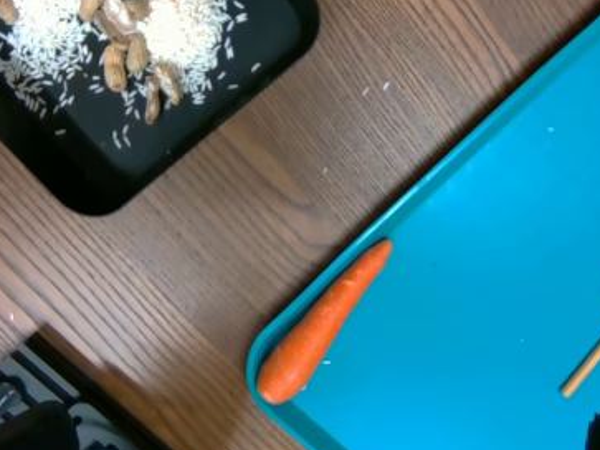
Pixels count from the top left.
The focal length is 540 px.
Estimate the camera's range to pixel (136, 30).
Along the camera's viewing axis, pixel (136, 30) is 32.2 cm out.
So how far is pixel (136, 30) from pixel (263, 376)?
Taking depth into account, pixel (136, 30) and pixel (263, 376) are 23.1 cm apart.
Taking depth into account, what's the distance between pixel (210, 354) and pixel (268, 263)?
Measured point to point, pixel (210, 354) and pixel (268, 263) are 8.0 cm apart.
